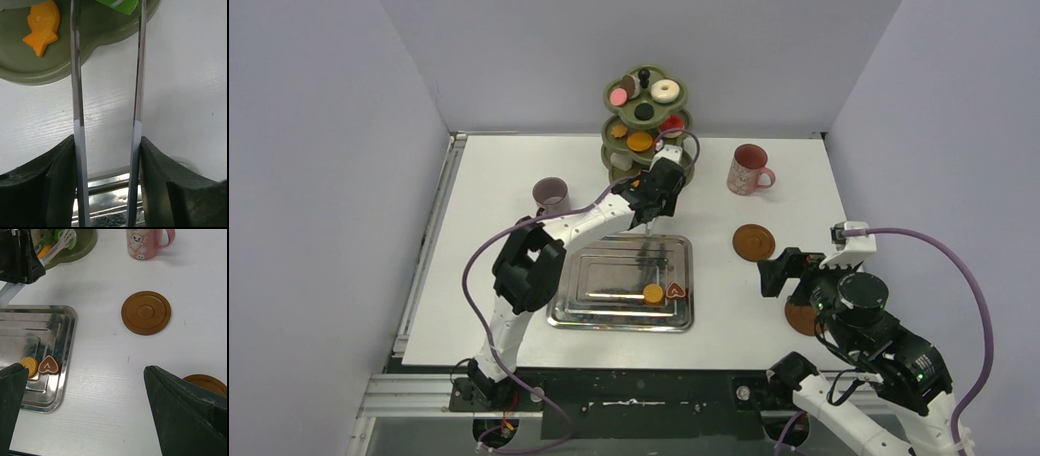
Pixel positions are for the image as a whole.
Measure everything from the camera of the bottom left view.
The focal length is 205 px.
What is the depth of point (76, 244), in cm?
58.2
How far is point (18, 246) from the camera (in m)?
0.36
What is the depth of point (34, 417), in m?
0.44
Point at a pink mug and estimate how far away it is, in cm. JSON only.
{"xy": [144, 243], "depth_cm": 47.1}
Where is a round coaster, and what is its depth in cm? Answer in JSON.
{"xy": [146, 312], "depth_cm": 46.0}
